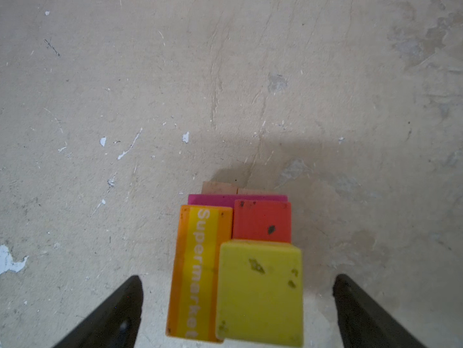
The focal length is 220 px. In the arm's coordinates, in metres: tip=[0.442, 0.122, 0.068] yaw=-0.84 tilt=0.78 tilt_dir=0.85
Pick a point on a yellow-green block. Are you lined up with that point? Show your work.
Yellow-green block: pixel (259, 290)
Going straight down, the gripper lands at: (234, 288)
Gap right in the image ≈ 0.011 m
Gap up in the image ≈ 0.003 m
Image right, in the arm's axes = (cos(yaw), sin(yaw)) = (cos(-0.84), sin(-0.84)) = (0.667, -0.745)
Image up, in the arm's axes = (-sin(yaw), cos(yaw)) = (0.745, 0.667)
Move = gap right * image right + gap up * image up = 0.011 * (0.667, -0.745) + 0.003 * (0.745, 0.667) = (0.010, -0.006) m
Target = tip + move = (0.442, 0.122) + (0.010, -0.006) = (0.452, 0.116) m
Distance to move = sqrt(0.010^2 + (-0.006)^2) = 0.012 m
Lined up (within 0.02 m)? 0.012 < 0.02, so yes
